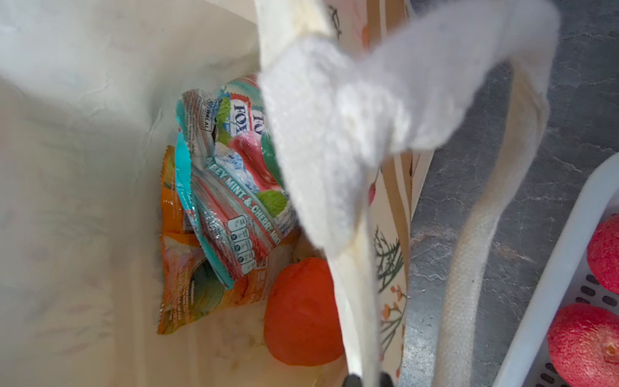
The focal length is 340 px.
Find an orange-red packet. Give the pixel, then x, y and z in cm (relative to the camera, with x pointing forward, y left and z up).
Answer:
(187, 285), at (29.1, 9.4, -6.9)

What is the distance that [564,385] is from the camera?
9.55 inches

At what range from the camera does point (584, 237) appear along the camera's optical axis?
16.4 cm

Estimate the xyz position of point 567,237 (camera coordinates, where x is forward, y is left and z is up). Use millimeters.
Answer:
(166, -141, -22)

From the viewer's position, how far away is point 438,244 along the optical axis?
0.298 meters

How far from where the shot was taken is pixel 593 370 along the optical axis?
0.643 feet

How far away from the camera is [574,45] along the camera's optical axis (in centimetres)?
24.8

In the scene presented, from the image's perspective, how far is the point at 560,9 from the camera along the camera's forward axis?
0.252 metres

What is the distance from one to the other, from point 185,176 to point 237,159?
1.51 inches

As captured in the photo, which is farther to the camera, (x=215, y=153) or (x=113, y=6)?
(x=215, y=153)

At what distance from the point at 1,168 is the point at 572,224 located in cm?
32.7

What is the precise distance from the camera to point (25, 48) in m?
0.213

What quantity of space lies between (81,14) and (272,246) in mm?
178

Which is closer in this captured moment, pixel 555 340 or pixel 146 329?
pixel 555 340

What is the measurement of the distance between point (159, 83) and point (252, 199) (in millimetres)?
103

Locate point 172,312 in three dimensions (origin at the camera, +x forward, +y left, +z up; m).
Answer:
(0.291, 0.105, -0.088)

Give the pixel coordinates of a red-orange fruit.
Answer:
[299, 312]

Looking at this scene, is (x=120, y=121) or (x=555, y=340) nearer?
(x=555, y=340)

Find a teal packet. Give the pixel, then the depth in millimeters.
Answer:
(230,189), 262 millimeters

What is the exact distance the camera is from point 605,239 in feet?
0.663
